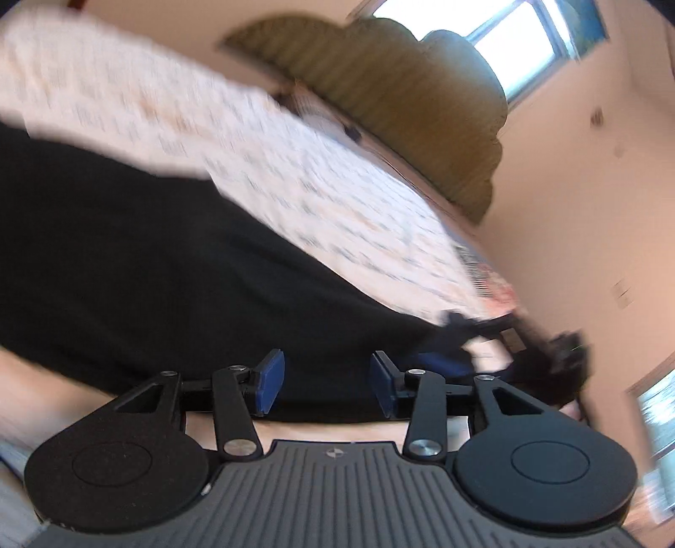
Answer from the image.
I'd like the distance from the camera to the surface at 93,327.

15.1 cm

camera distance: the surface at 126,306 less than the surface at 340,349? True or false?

true

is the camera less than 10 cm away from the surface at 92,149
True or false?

false

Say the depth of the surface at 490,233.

226.0 cm

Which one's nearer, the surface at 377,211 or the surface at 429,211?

the surface at 377,211

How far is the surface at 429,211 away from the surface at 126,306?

103.0 cm

